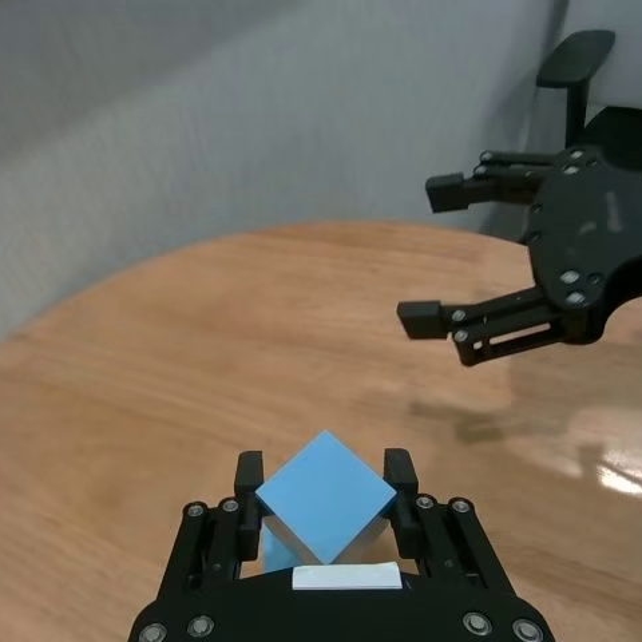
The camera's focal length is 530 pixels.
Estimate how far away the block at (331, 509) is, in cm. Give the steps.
Physical size ≈ 3.2 cm
Edges: (288, 461), (362, 544)
Size in the image = √((362 − 288)² + (544 − 461)²) = 111 px
Depth = focal length × physical size / size in the image = 530 × 3.2 / 111 = 15.3 cm
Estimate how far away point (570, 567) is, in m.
0.24
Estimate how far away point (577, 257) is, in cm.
19.6
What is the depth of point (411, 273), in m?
0.39
